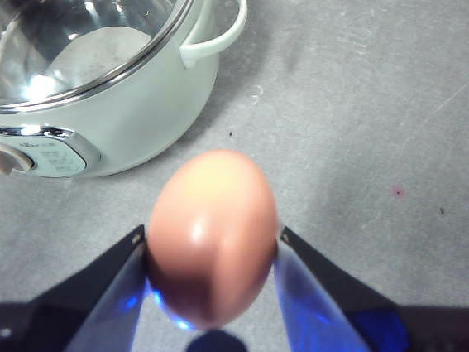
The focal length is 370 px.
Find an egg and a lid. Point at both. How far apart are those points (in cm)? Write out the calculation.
Egg: at (212, 229), depth: about 10.3 cm
Lid: at (40, 39), depth: about 39.2 cm
Difference in the image plane: about 23.2 cm
Depth difference = 39.2 - 10.3 = 28.9 cm
Total distance = sqrt(difference in the image plane^2 + depth difference^2) = sqrt(23.2^2 + 28.9^2) = 37.1 cm
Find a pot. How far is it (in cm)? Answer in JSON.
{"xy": [80, 67], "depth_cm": 38.4}
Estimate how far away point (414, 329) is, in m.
0.06
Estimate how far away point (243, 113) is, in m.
0.38
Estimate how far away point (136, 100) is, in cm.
26.6
